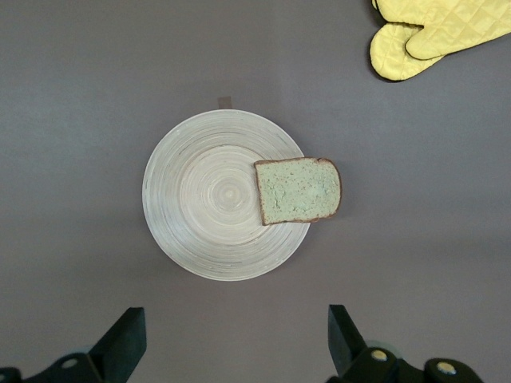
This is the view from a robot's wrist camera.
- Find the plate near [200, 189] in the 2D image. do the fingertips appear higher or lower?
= lower
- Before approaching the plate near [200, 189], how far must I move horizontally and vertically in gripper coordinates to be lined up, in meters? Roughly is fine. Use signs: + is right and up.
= [-0.10, 0.04]
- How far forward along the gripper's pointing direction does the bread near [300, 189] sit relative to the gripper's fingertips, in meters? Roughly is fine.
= 0.37
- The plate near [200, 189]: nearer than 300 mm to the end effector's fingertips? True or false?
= false
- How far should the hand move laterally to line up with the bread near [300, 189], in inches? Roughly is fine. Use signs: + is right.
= 3
